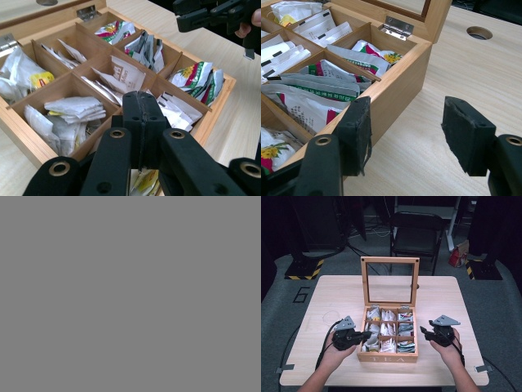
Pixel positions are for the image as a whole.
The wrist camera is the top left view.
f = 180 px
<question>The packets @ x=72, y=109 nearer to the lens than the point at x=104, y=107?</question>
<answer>yes</answer>
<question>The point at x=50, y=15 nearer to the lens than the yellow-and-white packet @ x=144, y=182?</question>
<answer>no</answer>
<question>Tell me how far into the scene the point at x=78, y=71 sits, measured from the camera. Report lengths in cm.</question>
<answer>The camera is 20 centimeters from the point at x=78, y=71.</answer>
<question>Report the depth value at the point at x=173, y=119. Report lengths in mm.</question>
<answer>Around 202 millimeters.</answer>
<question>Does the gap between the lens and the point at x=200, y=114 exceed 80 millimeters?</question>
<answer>yes</answer>
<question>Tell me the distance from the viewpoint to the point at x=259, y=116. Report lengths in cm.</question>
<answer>Approximately 31 centimeters.</answer>
